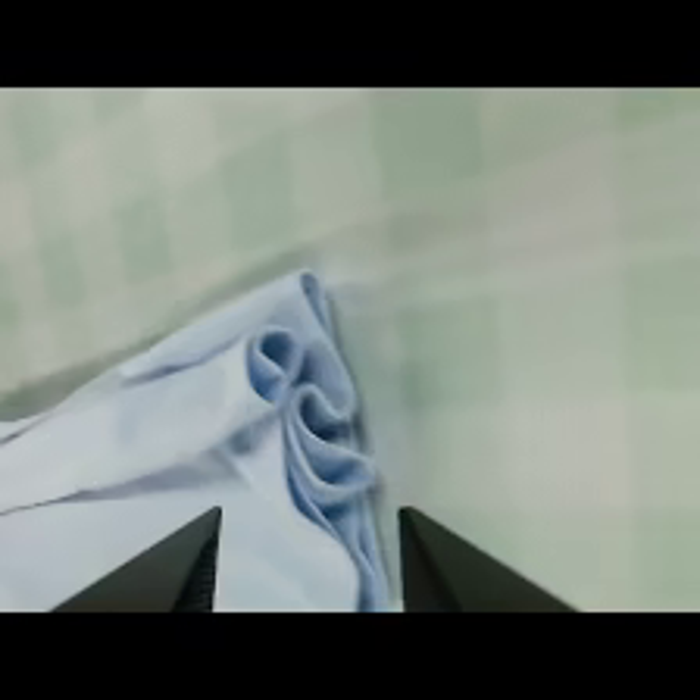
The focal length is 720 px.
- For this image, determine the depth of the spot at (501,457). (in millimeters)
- about 261 mm
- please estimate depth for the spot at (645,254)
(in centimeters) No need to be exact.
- about 21 cm
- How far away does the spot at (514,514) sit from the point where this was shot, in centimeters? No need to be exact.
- about 26 cm
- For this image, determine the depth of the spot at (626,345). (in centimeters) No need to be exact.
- about 22 cm
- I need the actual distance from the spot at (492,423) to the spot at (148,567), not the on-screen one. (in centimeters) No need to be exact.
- about 15 cm
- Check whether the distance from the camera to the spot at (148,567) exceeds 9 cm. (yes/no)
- yes
